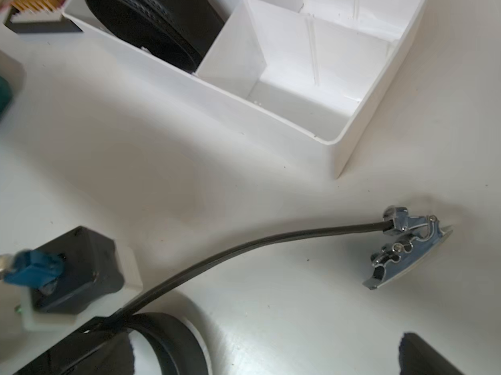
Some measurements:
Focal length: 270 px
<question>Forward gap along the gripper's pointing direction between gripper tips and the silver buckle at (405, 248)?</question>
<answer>11.3 cm</answer>
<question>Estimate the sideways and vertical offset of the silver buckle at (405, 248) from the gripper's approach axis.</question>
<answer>11.4 cm to the right, 4.0 cm down</answer>
